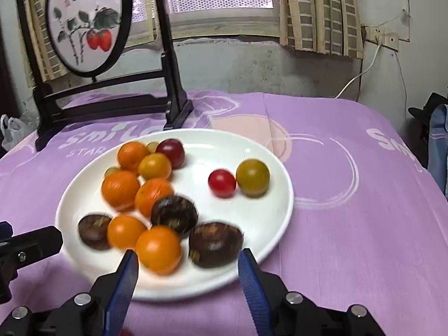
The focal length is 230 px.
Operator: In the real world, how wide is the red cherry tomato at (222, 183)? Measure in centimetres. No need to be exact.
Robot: 3 cm.
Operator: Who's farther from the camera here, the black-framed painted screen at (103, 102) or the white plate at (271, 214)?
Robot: The black-framed painted screen.
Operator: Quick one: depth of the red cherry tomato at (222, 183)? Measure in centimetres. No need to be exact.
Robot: 24 cm.
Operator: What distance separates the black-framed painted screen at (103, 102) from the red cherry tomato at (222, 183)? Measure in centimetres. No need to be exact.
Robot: 35 cm.
